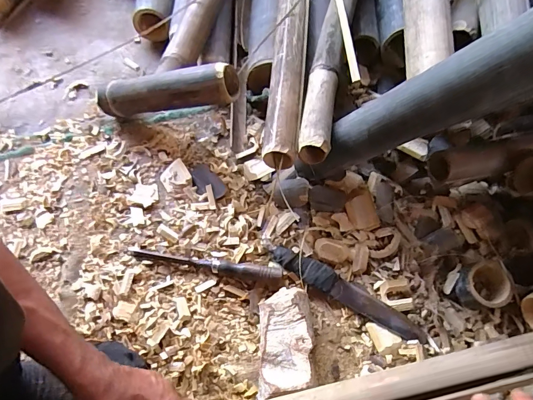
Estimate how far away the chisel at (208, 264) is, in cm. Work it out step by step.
Endpoints: (131, 255), (286, 274)
Actual size ≈ 24.4 cm
Size in the image = sqrt((286 - 131)^2 + (274 - 255)^2) = 156 px
Focal length ≈ 370 px
Distance from the camera = focal length * actual size / size in the image = 370 * 24.4 / 156 = 57.9 cm
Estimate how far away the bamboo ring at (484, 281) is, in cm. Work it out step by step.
Endpoints: (454, 289), (515, 289)
Actual size ≈ 9.5 cm
Size in the image = 515 - 454 = 61 px
Distance from the camera = focal length * actual size / size in the image = 370 * 9.5 / 61 = 57.6 cm
